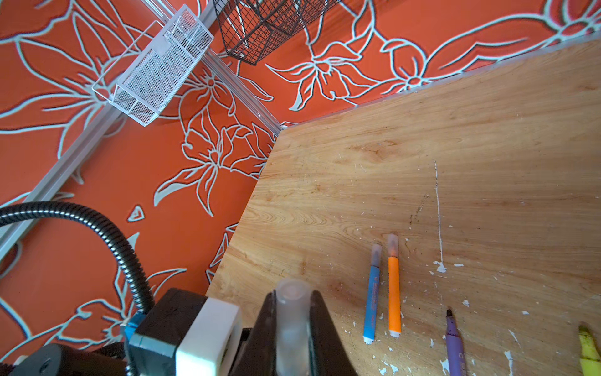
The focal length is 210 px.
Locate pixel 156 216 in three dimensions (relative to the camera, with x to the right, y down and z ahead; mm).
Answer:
(-375, 88, 579)

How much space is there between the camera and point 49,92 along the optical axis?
0.447 meters

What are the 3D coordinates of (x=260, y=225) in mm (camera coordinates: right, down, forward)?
(-95, 117, 611)

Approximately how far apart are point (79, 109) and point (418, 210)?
73.5 cm

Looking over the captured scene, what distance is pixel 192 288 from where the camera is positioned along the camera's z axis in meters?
0.638

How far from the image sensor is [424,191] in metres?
0.360

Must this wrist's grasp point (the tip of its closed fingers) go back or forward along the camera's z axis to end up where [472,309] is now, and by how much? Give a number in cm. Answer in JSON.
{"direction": "forward", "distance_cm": 16.0}

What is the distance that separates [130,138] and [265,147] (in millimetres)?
430

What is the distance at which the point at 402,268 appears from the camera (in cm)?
32.4

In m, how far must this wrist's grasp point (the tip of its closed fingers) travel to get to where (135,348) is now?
0.079

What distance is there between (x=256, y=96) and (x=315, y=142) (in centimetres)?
30.2

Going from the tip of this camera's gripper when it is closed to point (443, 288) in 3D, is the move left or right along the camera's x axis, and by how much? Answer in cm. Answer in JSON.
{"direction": "right", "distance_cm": 20.2}

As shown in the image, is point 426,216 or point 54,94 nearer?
point 426,216

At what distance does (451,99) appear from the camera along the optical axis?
412 mm

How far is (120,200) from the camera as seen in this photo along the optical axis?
0.527 metres

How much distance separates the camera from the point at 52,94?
45.0 cm

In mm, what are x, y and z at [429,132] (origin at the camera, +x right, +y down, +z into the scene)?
(266, -90, 409)

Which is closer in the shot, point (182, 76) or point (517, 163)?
point (517, 163)

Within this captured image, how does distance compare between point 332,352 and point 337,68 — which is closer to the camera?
point 332,352

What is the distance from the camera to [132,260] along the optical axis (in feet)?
0.433

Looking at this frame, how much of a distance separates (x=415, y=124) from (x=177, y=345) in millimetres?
497

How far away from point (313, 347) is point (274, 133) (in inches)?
32.54

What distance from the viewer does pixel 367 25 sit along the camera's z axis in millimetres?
446

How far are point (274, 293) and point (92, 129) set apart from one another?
610mm

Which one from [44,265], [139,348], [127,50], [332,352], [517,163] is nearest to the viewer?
[332,352]

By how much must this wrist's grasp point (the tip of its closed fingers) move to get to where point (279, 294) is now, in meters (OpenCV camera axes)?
(-0.005, -0.007, -0.008)

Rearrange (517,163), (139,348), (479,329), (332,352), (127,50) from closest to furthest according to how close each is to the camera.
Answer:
1. (332,352)
2. (139,348)
3. (479,329)
4. (517,163)
5. (127,50)
